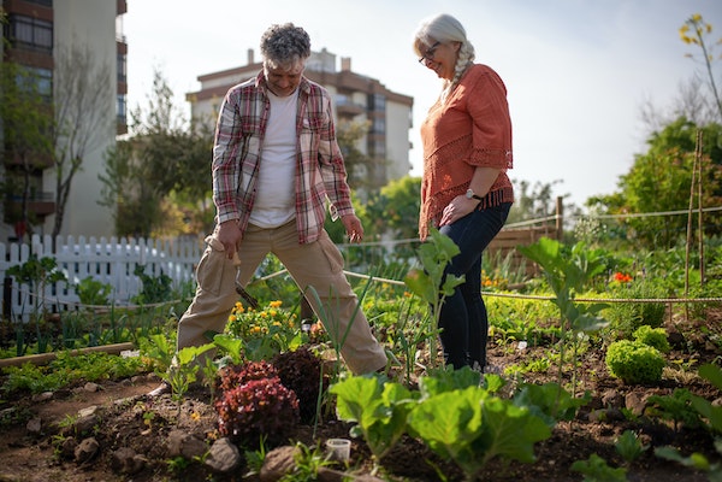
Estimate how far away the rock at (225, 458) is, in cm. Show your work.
Opposite edges: (210, 446), (237, 468)
Actual size: about 9.8 cm
Apparent size = sqrt((237 - 210)^2 + (468 - 446)^2) = 35 px
Focal length: about 660 px
Depth = focal length * actual size / apparent size = 660 * 9.8 / 35 = 184.8 cm
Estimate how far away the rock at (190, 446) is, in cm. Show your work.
Opposite edges: (166, 445), (208, 445)
Actual size: about 12.5 cm
Apparent size = 208 - 166 = 42 px
Depth = focal length * actual size / apparent size = 660 * 12.5 / 42 = 196.4 cm
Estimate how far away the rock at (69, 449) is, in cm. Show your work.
Opposite edges: (68, 436), (68, 459)
Actual size: about 7.7 cm
Apparent size = 459 - 436 = 23 px
Depth = focal length * actual size / apparent size = 660 * 7.7 / 23 = 221.0 cm
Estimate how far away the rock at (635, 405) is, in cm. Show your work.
Opposite edges: (634, 391), (634, 414)
Actual size: about 7.8 cm
Apparent size = 414 - 391 = 23 px
Depth = focal length * actual size / apparent size = 660 * 7.8 / 23 = 223.8 cm
